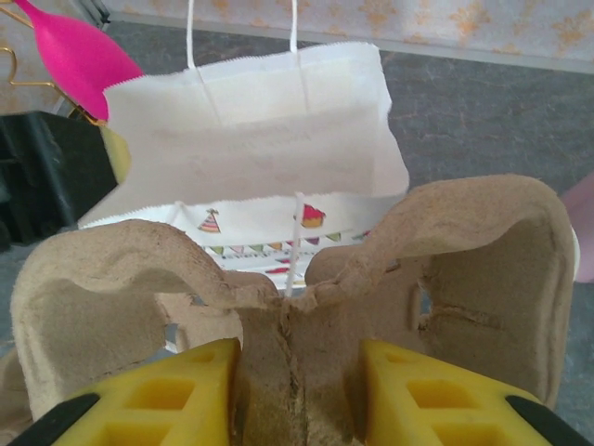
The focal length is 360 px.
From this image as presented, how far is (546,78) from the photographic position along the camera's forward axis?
53.5cm

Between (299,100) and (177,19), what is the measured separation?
1.785 ft

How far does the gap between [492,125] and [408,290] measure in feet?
1.59

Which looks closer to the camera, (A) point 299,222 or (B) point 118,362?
(B) point 118,362

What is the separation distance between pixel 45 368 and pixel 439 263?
13.4 cm

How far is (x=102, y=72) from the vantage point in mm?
381

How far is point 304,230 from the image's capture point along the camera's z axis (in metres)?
0.25

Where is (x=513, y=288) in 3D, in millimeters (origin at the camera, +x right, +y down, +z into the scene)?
(65, 21, 110)

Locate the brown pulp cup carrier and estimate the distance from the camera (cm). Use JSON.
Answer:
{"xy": [484, 269], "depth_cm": 11.5}

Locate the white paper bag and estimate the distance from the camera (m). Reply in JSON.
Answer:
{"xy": [269, 139], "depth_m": 0.327}

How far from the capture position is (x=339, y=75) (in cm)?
28.0

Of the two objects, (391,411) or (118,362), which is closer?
(391,411)

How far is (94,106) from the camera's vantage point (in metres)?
0.41

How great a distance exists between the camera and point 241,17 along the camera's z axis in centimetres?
66.2

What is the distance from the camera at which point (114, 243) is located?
0.09 metres

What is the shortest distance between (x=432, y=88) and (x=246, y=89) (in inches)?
14.84

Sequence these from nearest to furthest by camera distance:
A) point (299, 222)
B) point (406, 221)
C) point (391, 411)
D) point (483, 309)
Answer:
1. point (391, 411)
2. point (406, 221)
3. point (483, 309)
4. point (299, 222)

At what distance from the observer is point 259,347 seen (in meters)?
0.08

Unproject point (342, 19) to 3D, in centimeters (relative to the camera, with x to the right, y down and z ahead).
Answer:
(7.1, -34.0, 61.0)
